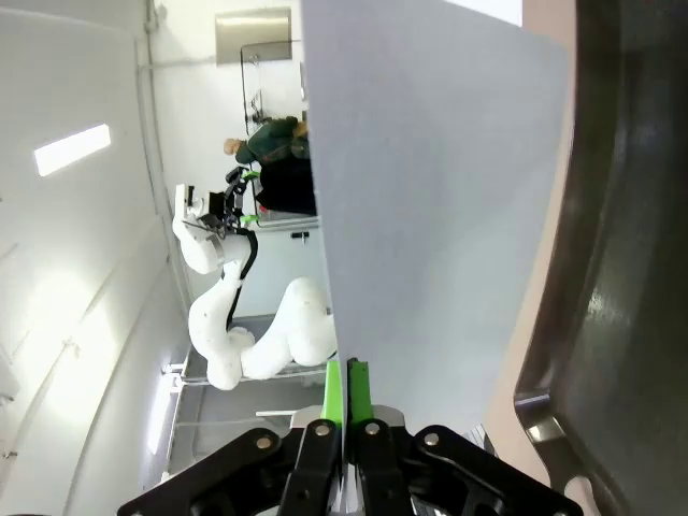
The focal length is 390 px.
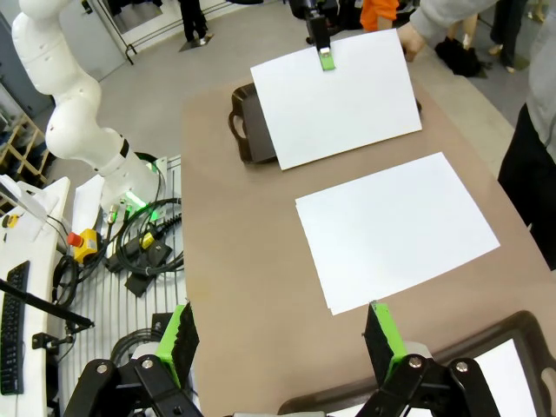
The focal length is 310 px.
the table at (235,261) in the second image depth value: 53 centimeters
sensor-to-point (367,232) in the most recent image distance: 49 centimeters
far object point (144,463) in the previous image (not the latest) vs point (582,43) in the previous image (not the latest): Point (144,463) in the previous image (not the latest)
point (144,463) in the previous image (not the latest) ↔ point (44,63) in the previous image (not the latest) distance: 326 centimeters
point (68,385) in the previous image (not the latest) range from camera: 193 centimeters
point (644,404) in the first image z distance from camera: 19 centimeters
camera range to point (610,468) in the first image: 21 centimeters
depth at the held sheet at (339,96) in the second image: 55 centimeters
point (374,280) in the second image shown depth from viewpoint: 45 centimeters
